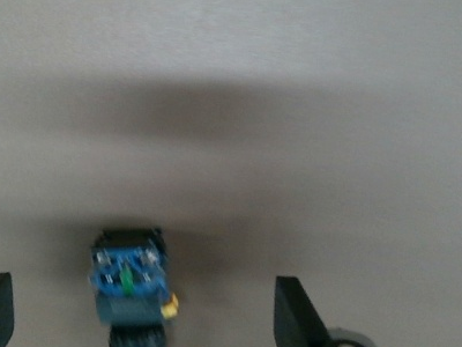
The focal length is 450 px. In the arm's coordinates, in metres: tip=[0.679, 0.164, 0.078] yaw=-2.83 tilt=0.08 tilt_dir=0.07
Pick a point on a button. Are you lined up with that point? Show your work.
Button: pixel (132, 308)
Spot straight below the gripper: (166, 223)
Gap right in the picture ≈ -0.014 m
Gap up in the picture ≈ -0.032 m
Picture right, in the arm's axes = (cos(yaw), sin(yaw)) = (cos(-2.83), sin(-2.83)) = (-0.952, -0.307)
Picture up, in the arm's axes = (-sin(yaw), cos(yaw)) = (0.307, -0.952)
Move = gap right × picture right + gap up × picture up = -0.014 × (-0.952, -0.307) + (-0.032) × (0.307, -0.952) = (0.004, 0.035) m
Target = tip + move = (0.679, 0.164) + (0.004, 0.035) = (0.683, 0.199) m
Length of the move = √(0.004² + 0.035²) = 0.035 m
Lined up (within 0.02 m)? 0.035 ≥ 0.02, so no
